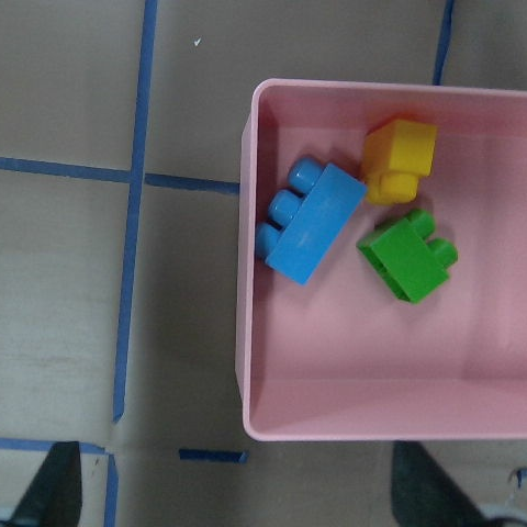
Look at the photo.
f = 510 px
- fingertip distance (the box @ x=248, y=273): 18.7 cm
